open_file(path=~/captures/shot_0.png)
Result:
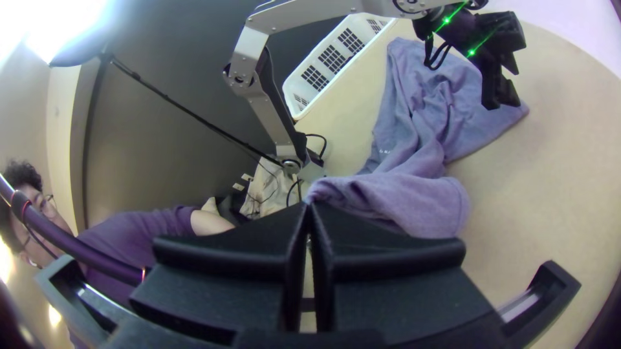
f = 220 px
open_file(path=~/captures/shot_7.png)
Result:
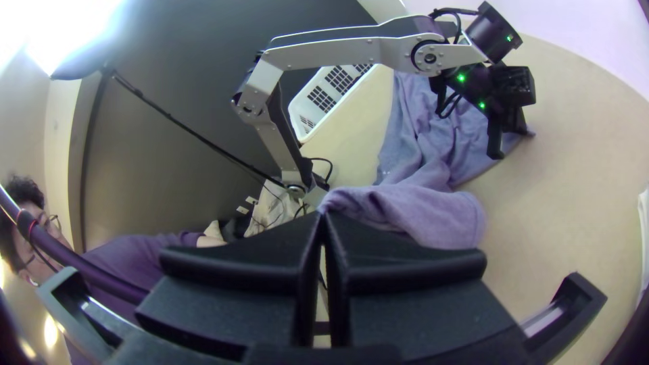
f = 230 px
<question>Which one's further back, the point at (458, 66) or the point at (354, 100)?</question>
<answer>the point at (354, 100)</answer>
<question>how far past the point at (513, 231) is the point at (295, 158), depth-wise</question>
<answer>249mm</answer>
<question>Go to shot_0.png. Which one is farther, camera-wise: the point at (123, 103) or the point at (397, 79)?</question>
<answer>the point at (123, 103)</answer>
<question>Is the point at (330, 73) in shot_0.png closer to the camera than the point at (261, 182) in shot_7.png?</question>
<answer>yep</answer>
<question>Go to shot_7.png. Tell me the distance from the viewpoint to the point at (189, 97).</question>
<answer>1454mm</answer>
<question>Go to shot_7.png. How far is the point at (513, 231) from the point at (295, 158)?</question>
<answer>438mm</answer>
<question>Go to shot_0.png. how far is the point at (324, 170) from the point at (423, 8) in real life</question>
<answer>457mm</answer>
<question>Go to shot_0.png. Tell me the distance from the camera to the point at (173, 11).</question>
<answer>1125mm</answer>
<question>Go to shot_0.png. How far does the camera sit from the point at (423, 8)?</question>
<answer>177mm</answer>
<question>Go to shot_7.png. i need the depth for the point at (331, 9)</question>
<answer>1423mm</answer>
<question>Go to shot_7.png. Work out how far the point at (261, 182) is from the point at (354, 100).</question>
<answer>1499mm</answer>
